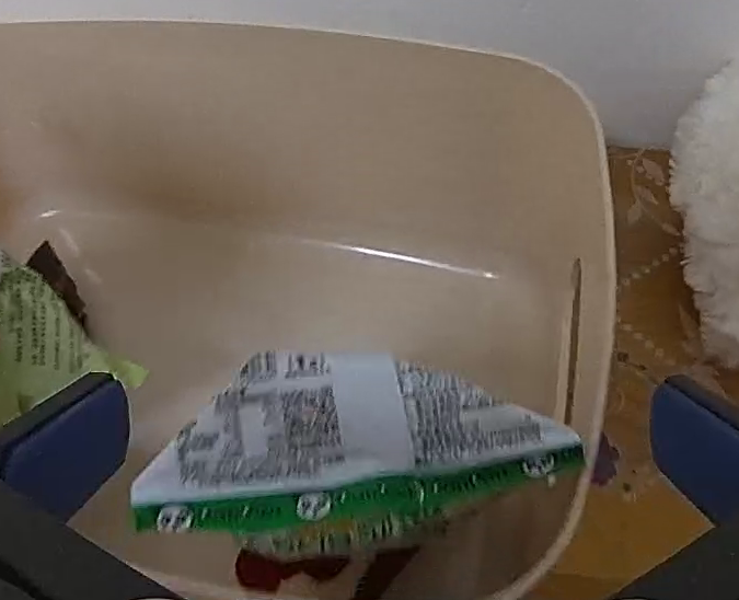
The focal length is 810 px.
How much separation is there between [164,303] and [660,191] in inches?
9.47

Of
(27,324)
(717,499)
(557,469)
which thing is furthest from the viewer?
(27,324)

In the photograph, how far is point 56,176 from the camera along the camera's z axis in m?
0.348

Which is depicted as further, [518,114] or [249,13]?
[249,13]

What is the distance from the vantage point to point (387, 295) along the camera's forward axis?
34.3cm

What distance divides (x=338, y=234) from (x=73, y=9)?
0.182m

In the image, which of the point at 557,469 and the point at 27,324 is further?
the point at 27,324

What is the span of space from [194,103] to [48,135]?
0.238ft

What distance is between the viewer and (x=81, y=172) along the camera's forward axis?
13.58 inches

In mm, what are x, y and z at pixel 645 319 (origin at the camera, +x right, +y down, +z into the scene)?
(121, 10, 345)

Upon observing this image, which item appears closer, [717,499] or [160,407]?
[717,499]

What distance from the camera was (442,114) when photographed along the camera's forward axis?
0.969 ft

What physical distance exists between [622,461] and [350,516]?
0.164 meters

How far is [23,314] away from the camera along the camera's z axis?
0.267 m

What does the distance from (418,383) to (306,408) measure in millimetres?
28

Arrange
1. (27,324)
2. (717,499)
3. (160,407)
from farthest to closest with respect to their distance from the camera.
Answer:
(160,407) > (27,324) > (717,499)

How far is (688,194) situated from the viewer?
316 mm

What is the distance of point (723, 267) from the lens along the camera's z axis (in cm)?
31.1

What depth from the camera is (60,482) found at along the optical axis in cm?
10.6

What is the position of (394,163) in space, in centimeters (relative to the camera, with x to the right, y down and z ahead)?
(1.0, -5.3, 31.8)

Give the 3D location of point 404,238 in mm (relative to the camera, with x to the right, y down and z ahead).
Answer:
(15, -26, 346)

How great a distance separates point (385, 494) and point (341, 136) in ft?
0.560

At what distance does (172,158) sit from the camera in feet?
1.097
